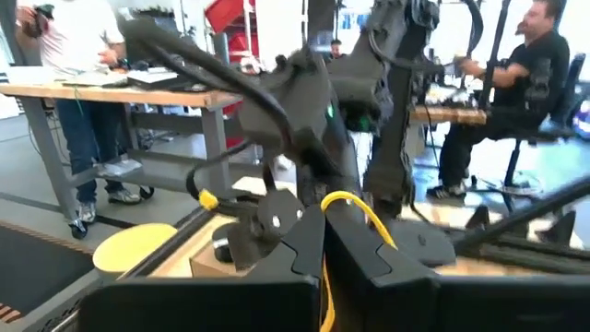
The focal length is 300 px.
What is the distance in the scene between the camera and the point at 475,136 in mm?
1972

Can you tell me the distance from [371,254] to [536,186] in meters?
2.96

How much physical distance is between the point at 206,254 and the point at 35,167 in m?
3.73

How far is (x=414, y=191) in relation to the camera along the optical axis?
0.54m

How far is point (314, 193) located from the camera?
234mm

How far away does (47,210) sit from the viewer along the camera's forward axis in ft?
7.58

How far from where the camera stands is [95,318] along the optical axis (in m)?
0.03

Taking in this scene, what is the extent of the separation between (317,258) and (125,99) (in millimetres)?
1397

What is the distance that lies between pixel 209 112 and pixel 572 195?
3.758 feet

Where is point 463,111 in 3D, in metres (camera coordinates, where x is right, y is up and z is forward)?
(0.985, 0.340, 1.757)

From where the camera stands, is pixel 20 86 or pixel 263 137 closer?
pixel 263 137

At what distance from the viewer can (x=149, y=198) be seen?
2.45 m

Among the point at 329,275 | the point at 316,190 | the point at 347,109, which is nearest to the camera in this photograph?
the point at 329,275

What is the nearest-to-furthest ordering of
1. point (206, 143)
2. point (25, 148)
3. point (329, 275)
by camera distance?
point (329, 275) < point (206, 143) < point (25, 148)

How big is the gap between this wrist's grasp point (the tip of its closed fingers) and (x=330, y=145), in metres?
0.12

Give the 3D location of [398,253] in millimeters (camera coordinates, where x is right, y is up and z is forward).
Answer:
(23, -19, 68)

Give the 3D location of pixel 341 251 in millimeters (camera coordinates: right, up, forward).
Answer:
(12, -21, 77)

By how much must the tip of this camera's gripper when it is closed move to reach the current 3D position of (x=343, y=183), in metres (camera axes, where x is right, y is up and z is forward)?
(0.027, 0.007, 0.133)

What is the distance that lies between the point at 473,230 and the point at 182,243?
21.29 inches

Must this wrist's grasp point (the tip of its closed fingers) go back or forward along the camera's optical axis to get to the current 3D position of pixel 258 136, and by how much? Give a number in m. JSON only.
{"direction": "forward", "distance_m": 0.091}

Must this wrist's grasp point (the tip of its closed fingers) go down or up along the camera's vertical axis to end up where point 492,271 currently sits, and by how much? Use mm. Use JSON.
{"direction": "down", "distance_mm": 155}

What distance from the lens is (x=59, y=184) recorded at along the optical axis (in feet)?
6.14

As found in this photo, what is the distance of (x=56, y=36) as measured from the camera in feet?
5.50

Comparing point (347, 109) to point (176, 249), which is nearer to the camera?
point (347, 109)

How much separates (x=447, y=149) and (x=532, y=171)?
109.9 centimetres

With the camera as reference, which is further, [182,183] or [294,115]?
[182,183]

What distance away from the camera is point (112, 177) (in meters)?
1.98
